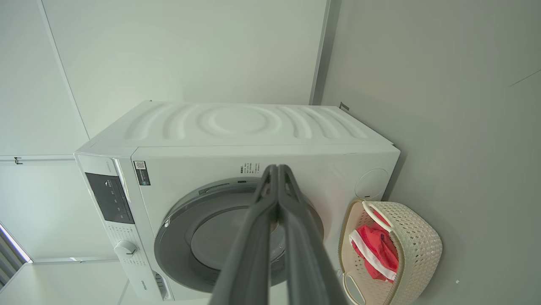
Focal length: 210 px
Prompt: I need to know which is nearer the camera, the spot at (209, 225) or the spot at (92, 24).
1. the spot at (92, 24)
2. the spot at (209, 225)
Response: 2.

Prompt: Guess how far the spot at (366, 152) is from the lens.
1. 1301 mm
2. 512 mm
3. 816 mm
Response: 2.

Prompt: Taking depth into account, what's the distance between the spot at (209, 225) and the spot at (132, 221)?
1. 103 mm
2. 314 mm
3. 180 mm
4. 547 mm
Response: 3.

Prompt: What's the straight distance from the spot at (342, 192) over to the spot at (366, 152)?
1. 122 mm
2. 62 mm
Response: 1.

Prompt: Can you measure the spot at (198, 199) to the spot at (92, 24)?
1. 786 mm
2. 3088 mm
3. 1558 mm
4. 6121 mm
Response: 1.

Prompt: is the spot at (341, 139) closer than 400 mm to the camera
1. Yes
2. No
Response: 2.

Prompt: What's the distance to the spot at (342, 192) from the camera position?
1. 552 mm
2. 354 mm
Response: 1.

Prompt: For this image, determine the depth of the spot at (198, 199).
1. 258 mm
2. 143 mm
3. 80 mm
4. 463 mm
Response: 4.

